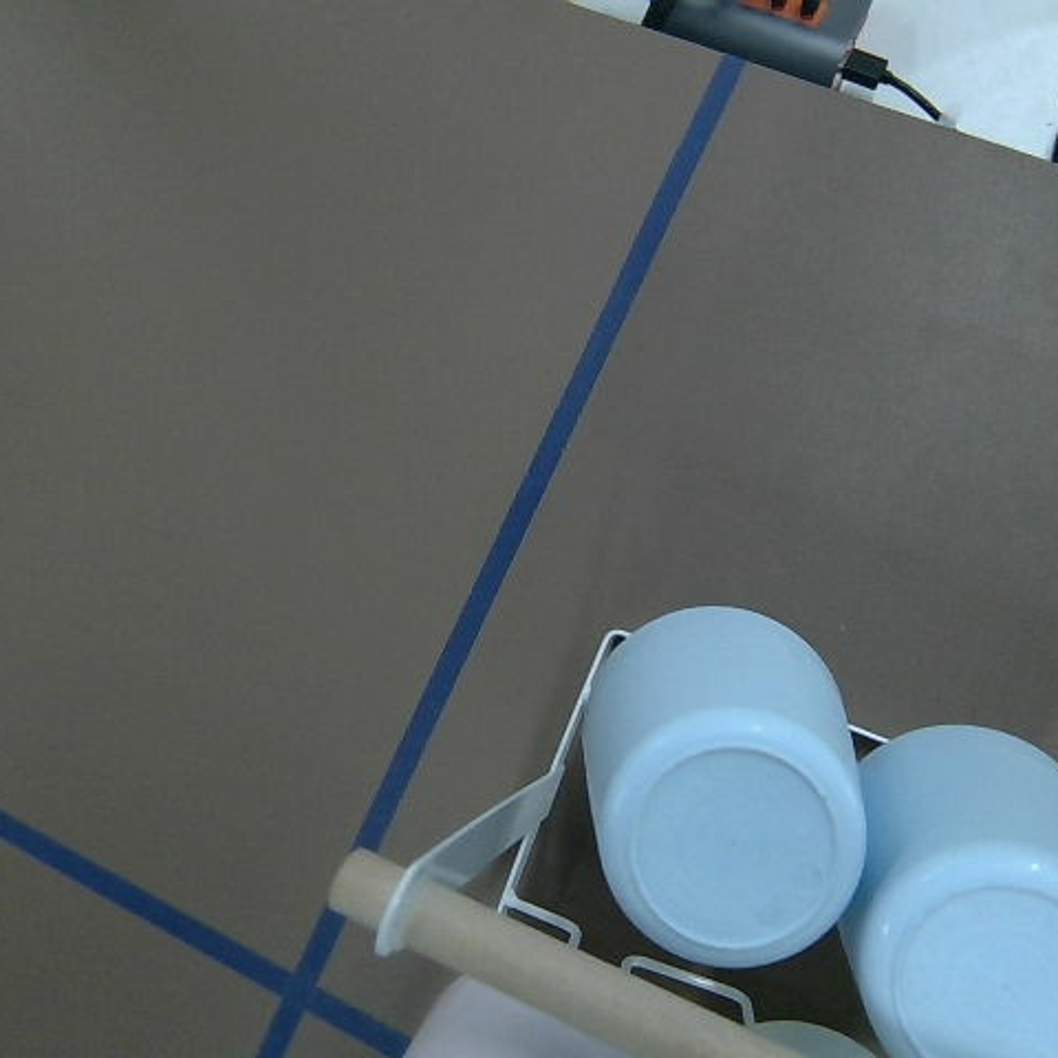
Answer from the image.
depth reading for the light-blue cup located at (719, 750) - 21.6 centimeters
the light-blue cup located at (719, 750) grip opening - 5.7 centimeters
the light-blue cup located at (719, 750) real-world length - 8.8 centimeters
